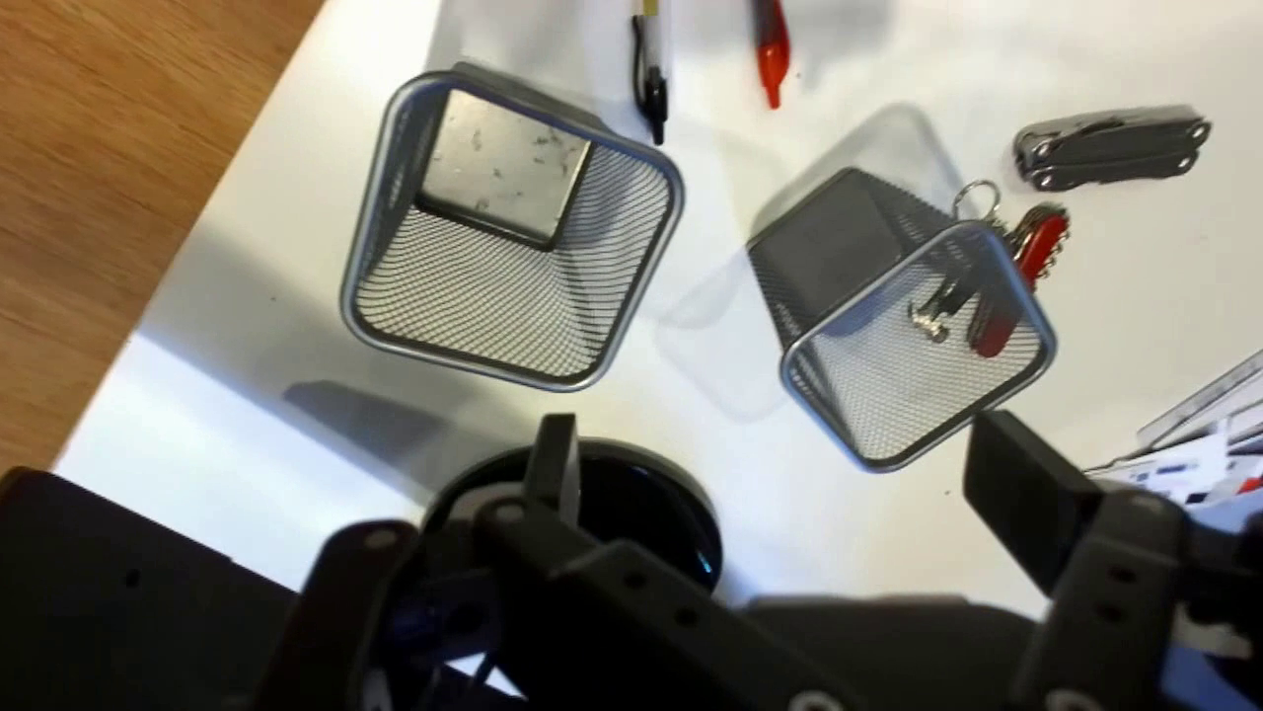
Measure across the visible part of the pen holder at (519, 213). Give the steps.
Real span ≈ 9.9 cm
Edge pixels: (477, 372), (549, 98)
Span in the image = √((549 - 477)² + (372 - 98)²) = 283 px
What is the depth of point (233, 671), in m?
0.261
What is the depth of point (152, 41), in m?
0.907
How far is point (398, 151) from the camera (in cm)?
23.0
